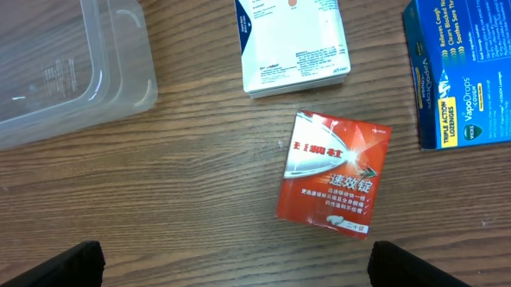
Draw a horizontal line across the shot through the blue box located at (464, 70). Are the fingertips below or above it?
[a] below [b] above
[a] below
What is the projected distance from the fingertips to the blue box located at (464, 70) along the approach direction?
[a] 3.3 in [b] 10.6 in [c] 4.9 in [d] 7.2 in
[c] 4.9 in
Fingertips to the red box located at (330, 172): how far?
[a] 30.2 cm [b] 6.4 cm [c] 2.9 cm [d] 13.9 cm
[d] 13.9 cm
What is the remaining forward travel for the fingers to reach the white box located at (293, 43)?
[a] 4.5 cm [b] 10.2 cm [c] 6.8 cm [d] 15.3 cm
[d] 15.3 cm
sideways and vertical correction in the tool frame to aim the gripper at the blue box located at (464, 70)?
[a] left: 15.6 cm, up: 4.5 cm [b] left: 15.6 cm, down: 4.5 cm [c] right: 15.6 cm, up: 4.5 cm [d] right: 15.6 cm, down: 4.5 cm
[c] right: 15.6 cm, up: 4.5 cm
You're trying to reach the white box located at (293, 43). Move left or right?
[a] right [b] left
[a] right
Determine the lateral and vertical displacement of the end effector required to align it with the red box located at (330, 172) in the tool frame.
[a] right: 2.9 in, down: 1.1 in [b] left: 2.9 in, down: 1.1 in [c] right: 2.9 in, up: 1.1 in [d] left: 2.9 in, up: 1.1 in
[a] right: 2.9 in, down: 1.1 in
